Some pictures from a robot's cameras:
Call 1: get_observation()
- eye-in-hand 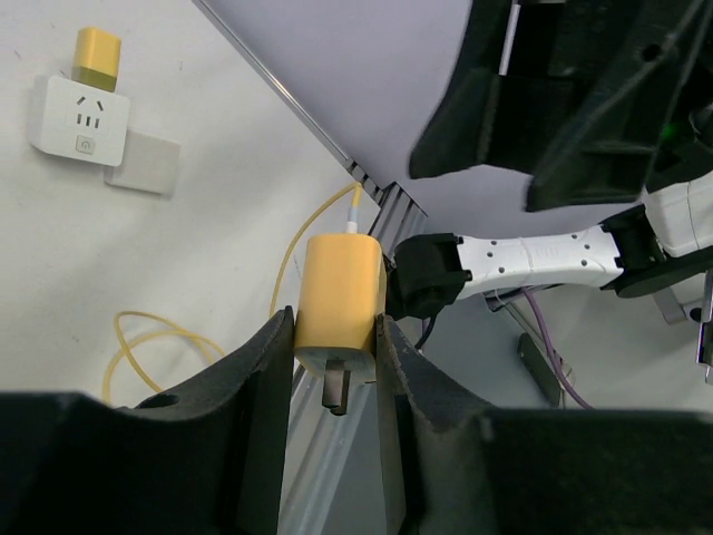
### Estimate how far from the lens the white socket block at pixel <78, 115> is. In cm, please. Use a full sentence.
Measured from the camera, the white socket block at pixel <78, 115> is 34.4 centimetres away.

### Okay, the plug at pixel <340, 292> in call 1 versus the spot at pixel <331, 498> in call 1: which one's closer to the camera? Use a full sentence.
From the camera's viewpoint, the closer of the plug at pixel <340, 292> in call 1 and the spot at pixel <331, 498> in call 1 is the plug at pixel <340, 292> in call 1.

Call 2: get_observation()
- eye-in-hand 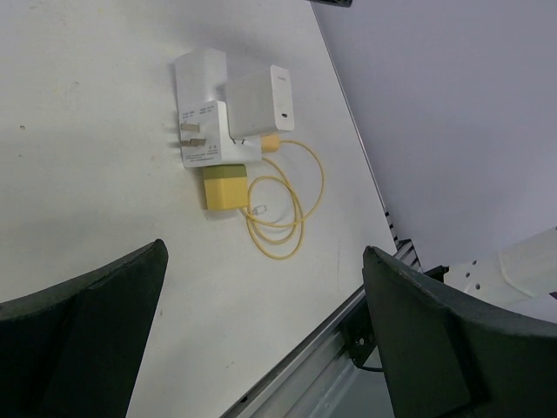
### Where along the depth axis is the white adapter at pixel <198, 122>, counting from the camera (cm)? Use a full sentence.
The distance from the camera to the white adapter at pixel <198, 122> is 33.1 centimetres.

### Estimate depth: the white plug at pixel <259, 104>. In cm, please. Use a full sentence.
The depth at the white plug at pixel <259, 104> is 29.8 centimetres.

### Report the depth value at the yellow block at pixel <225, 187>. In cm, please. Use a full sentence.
Seen from the camera, the yellow block at pixel <225, 187> lies at a depth of 33.9 centimetres.

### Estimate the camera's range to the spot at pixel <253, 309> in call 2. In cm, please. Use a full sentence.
The range from the camera to the spot at pixel <253, 309> in call 2 is 37.4 centimetres.

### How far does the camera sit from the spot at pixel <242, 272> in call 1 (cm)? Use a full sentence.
The depth at the spot at pixel <242, 272> in call 1 is 47.8 centimetres.

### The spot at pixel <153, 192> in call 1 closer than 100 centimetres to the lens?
yes

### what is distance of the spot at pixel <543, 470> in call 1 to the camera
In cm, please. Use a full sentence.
In camera coordinates, the spot at pixel <543, 470> in call 1 has a depth of 3.1 centimetres.

